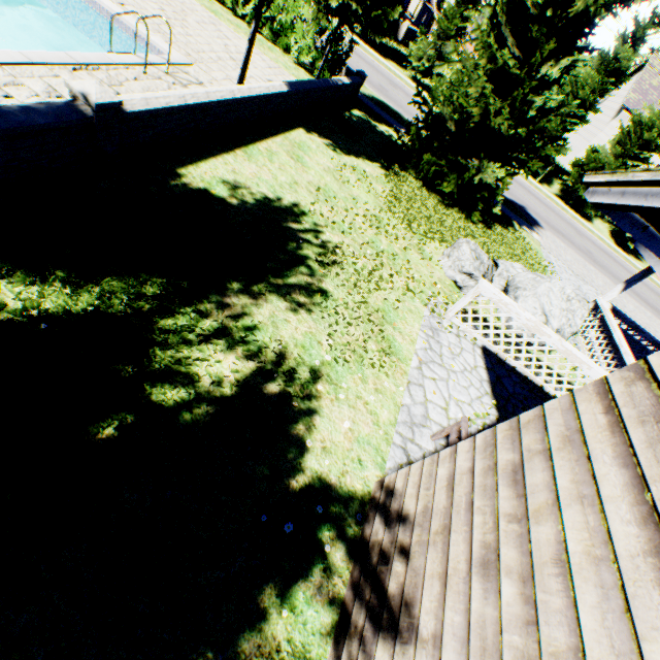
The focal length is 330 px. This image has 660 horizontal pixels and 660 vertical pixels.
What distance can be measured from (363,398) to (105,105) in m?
5.32

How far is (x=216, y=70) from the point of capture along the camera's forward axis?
9.18m

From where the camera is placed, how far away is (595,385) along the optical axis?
227 centimetres

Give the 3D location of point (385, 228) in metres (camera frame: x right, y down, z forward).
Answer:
(1.41, -2.60, 8.45)

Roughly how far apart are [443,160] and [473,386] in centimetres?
879

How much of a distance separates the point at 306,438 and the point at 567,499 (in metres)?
2.70

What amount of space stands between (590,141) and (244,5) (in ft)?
117

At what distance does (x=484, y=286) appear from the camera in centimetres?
665

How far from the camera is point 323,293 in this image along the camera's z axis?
580 cm

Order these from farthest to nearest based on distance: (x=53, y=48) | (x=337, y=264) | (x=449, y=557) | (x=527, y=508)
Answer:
(x=53, y=48) → (x=337, y=264) → (x=449, y=557) → (x=527, y=508)

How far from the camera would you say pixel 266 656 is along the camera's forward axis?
272 centimetres

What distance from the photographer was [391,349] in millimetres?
5723

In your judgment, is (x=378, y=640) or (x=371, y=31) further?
(x=371, y=31)

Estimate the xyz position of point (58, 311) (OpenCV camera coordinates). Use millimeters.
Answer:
(-2850, -189, 3461)

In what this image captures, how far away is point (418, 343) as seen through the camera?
20.6 ft

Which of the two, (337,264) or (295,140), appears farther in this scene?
(295,140)

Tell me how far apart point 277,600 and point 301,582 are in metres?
0.26

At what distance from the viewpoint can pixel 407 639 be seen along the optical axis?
2.31 meters

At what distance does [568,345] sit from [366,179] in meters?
6.78

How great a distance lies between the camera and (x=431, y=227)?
33.0 ft

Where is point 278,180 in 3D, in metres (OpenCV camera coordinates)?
(-1.13, -3.31, 7.33)

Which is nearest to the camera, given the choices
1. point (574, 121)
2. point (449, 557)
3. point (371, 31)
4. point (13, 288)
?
point (449, 557)

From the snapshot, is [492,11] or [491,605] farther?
[492,11]
